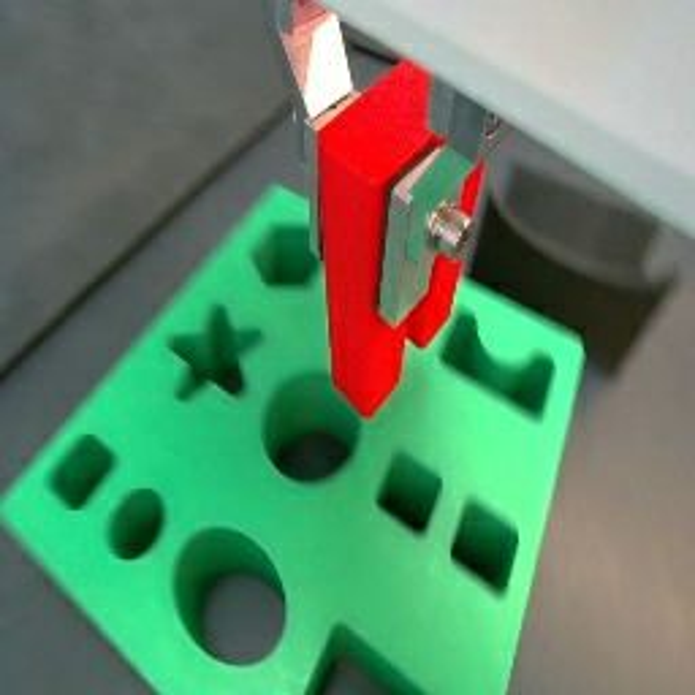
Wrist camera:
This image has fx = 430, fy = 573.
[INFO] viewer distance to the point at column 44, row 357: 310 mm
[INFO] 3D distance between the point at column 80, row 61 and the point at column 460, row 33: 379 mm
[INFO] the point at column 316, row 536 z-depth: 198 mm
[INFO] the point at column 462, row 395 range from camera: 236 mm
